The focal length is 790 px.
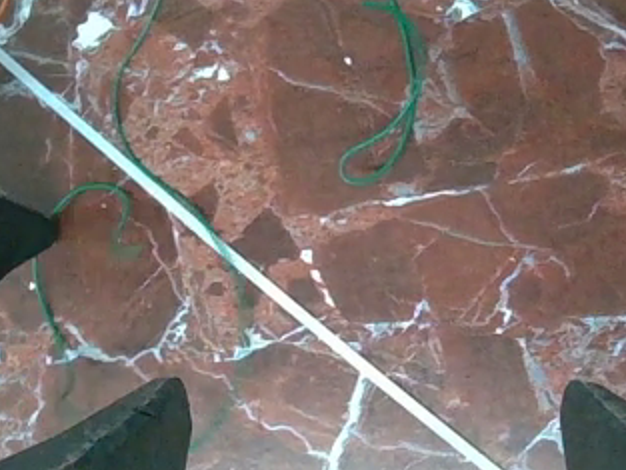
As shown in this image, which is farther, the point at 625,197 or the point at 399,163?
the point at 399,163

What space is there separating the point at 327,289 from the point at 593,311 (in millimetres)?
110

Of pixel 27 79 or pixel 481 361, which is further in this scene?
pixel 27 79

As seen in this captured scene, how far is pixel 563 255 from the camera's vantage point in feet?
0.989

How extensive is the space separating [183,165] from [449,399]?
0.156 metres

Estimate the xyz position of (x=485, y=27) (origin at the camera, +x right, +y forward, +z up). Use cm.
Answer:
(6.9, 31.6, 8.3)

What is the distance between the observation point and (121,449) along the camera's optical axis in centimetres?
11.1

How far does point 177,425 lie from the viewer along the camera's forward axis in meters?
0.142

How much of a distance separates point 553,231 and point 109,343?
20.7cm

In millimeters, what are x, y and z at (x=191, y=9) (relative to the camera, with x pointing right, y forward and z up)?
(-53, 361, 99)

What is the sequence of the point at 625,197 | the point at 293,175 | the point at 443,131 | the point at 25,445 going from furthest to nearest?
the point at 25,445 > the point at 293,175 > the point at 443,131 > the point at 625,197

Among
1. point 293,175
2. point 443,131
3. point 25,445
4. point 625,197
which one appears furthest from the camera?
point 25,445

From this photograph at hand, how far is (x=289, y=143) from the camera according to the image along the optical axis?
1.123 feet

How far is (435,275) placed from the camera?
31.9cm

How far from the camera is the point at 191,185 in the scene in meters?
0.358

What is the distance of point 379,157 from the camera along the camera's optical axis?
1.077 ft

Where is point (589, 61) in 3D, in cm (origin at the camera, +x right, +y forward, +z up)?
(10.7, 30.1, 6.7)

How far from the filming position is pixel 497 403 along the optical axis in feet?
1.009

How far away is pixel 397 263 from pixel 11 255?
171mm

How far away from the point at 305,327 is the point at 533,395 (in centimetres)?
10.0

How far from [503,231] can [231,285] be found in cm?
12.1

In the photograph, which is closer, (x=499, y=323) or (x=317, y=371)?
(x=499, y=323)

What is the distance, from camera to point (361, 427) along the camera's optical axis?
32.7 centimetres
